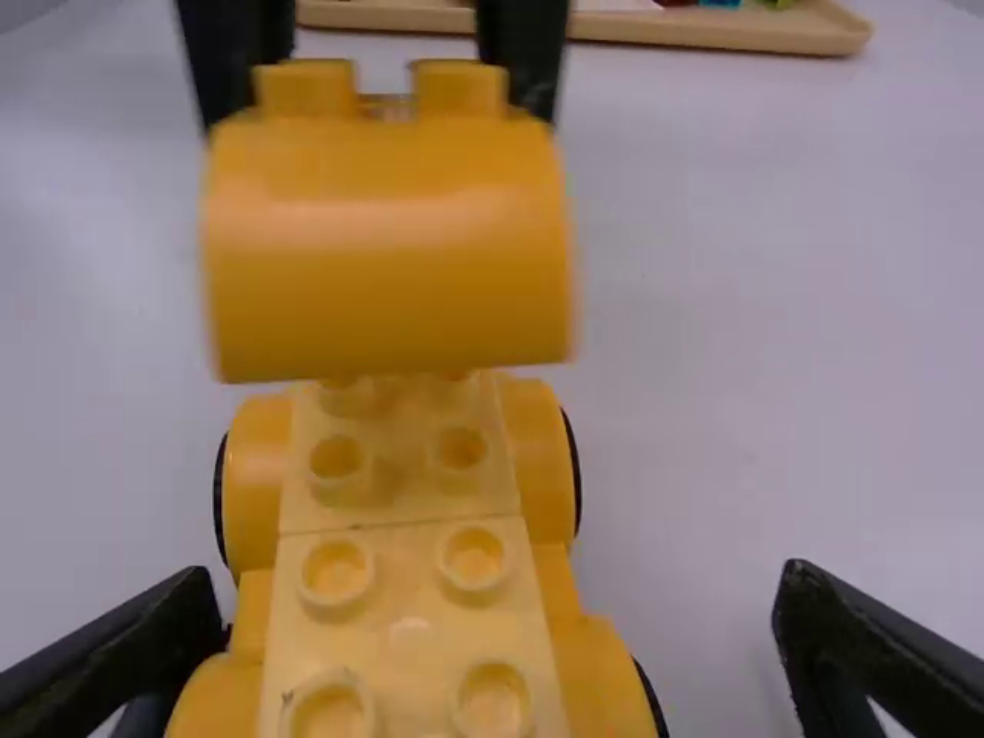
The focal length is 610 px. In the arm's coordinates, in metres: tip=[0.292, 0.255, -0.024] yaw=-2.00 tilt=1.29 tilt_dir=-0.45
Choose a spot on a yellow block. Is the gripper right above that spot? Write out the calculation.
Yellow block: at (388, 237)
Spot straight below the gripper: (498, 597)
Error right in the image ~ -0.013 m
Error up in the image ~ -0.002 m
Image right, in the arm's axes = (cos(yaw), sin(yaw)) = (cos(-2.00), sin(-2.00)) = (-0.416, -0.909)
Image up, in the arm's axes = (-sin(yaw), cos(yaw)) = (0.909, -0.416)
Move = error right * image right + error up * image up = -0.013 * (-0.416, -0.909) + (-0.002) * (0.909, -0.416) = (0.004, 0.013) m
Goal = tip + move = (0.292, 0.255) + (0.004, 0.013) = (0.296, 0.268) m
Length of the move = sqrt(0.004**2 + 0.013**2) = 0.014 m
Lined up (within 0.02 m)? 0.014 < 0.02, so yes
